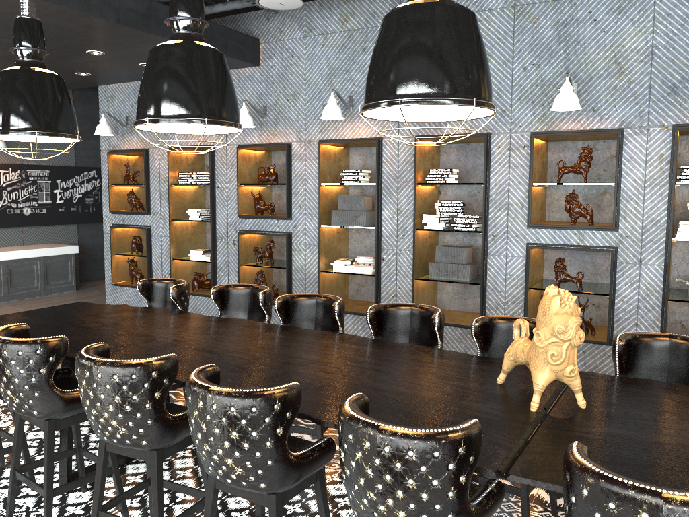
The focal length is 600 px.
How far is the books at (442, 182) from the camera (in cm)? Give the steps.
Edge pixels: (427, 182), (457, 181)
Actual span ≈ 29.8 cm
Span in pixels = √((457 - 427)² + (182 - 181)²) = 30 px
Depth = focal length · actual span / span in pixels = 600 · 29.8 / 30 = 596.0 cm
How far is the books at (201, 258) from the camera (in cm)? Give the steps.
Edge pixels: (189, 257), (210, 258)
Actual span ≈ 26.5 cm
Span in pixels = √((210 - 189)² + (258 - 257)²) = 21 px
Depth = focal length · actual span / span in pixels = 600 · 26.5 / 21 = 757.1 cm
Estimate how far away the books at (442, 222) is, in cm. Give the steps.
Edge pixels: (421, 223), (450, 222)
Actual span ≈ 28.6 cm
Span in pixels = √((450 - 421)² + (223 - 222)²) = 29 px
Depth = focal length · actual span / span in pixels = 600 · 28.6 / 29 = 591.7 cm
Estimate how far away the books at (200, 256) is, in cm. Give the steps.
Edge pixels: (189, 255), (210, 257)
Actual span ≈ 26.7 cm
Span in pixels = √((210 - 189)² + (257 - 255)²) = 21 px
Depth = focal length · actual span / span in pixels = 600 · 26.7 / 21 = 762.9 cm
